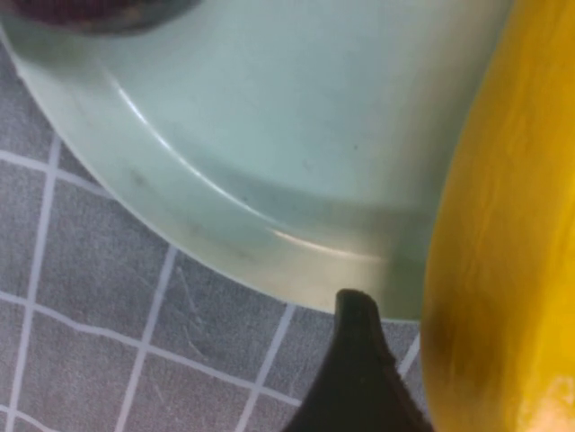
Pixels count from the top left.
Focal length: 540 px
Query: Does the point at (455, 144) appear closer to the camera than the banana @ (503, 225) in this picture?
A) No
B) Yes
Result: A) No
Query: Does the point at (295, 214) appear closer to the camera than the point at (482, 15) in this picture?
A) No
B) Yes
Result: A) No
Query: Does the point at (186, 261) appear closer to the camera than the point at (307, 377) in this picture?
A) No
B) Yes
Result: A) No
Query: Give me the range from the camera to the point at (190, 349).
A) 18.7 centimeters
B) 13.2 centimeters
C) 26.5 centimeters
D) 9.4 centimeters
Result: A) 18.7 centimeters
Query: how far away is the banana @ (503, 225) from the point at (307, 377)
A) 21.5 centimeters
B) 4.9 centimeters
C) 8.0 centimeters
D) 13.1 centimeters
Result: B) 4.9 centimeters
